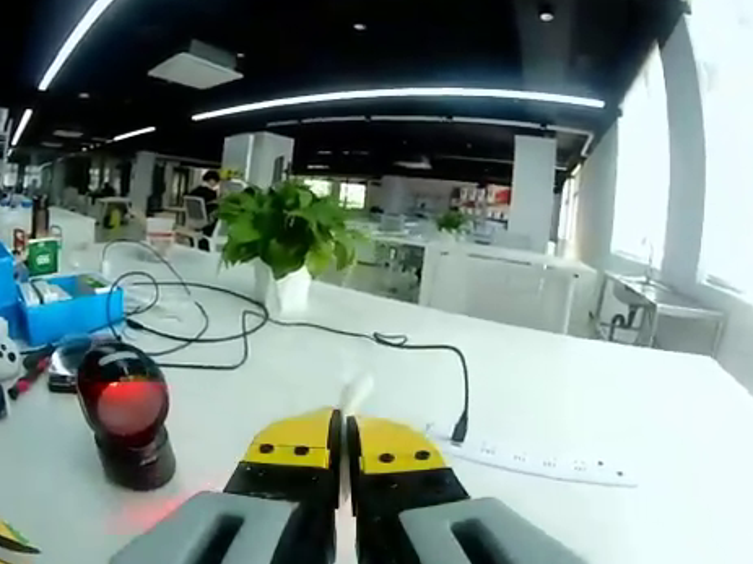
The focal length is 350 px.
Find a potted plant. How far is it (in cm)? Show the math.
Position in the image: (290, 231)
Edges: (243, 190), (320, 274)
Apparent size = √((320 − 243)² + (274 − 190)²) = 114 px
Physical size ≈ 26.1 cm
Depth = focal length × physical size / apparent size = 350 × 26.1 / 114 = 80.1 cm
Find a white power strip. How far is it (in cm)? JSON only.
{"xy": [571, 470], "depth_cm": 28.8}
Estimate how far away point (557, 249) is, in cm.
481.3
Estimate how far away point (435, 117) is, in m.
4.420
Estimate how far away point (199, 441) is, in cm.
31.3
